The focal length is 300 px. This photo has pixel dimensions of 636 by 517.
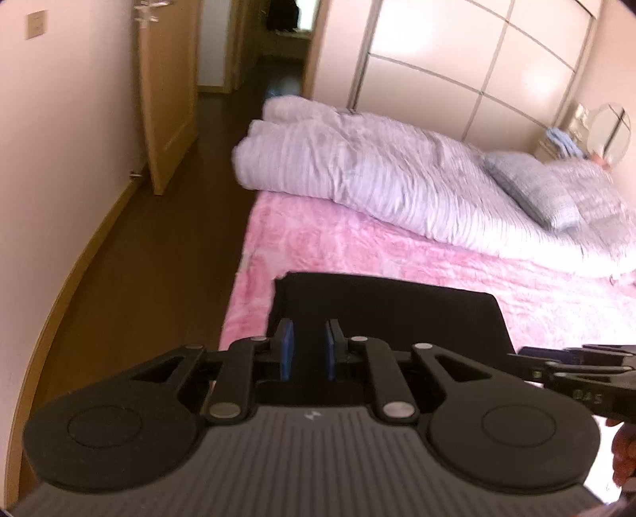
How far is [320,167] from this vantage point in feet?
2.129

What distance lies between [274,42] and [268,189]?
404.3cm

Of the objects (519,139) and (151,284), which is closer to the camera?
(151,284)

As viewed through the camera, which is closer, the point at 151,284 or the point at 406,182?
the point at 406,182

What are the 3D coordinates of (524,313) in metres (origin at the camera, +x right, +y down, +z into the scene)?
(0.561, 0.153, 0.624)

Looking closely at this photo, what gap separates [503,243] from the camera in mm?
702

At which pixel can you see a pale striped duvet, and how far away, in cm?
(378, 175), 65.3 cm

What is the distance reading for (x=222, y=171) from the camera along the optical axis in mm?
1678

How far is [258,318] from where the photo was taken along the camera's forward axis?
487 mm

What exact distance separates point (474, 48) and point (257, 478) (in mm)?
2269

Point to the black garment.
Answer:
[390,314]

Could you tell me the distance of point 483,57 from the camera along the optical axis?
1.430 meters

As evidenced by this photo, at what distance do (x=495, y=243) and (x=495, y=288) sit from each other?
0.125 m

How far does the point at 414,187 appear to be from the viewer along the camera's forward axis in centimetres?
66.4

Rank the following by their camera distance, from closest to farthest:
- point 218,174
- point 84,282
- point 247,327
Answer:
point 247,327 < point 84,282 < point 218,174

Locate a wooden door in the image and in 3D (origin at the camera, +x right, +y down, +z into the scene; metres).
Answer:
(167, 92), at (-0.753, -0.850, 1.225)

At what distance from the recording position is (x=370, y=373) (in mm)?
78

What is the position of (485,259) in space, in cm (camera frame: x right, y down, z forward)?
(49.1, 0.9, 73.3)

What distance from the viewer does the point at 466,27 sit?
1301mm

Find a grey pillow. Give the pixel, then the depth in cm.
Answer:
(533, 191), 77.3 cm

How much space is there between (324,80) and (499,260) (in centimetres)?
155.5
